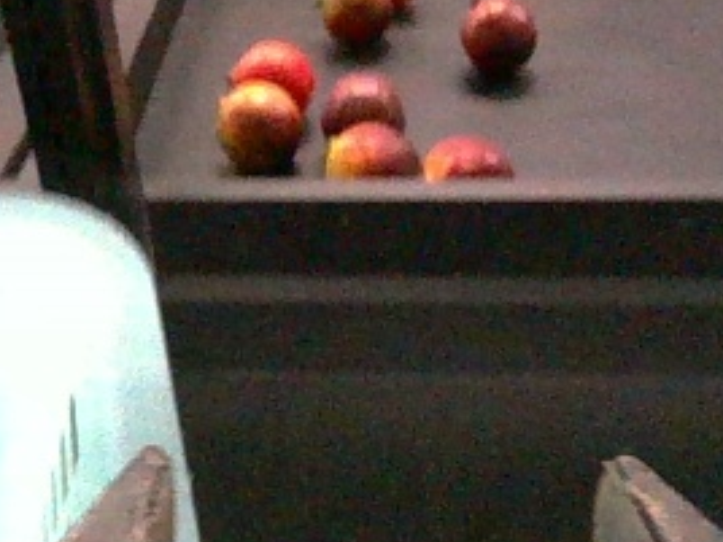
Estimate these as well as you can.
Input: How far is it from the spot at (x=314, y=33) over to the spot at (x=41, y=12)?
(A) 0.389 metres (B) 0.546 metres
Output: B
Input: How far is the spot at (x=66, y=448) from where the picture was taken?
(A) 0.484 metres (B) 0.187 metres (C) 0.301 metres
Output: C
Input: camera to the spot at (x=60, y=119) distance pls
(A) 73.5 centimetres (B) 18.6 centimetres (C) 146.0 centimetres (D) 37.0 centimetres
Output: A
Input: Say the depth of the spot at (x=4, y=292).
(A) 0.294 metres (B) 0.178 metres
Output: A
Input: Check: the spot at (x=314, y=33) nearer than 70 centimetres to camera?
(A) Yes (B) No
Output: B
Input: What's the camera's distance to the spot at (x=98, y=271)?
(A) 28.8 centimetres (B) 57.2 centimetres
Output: A
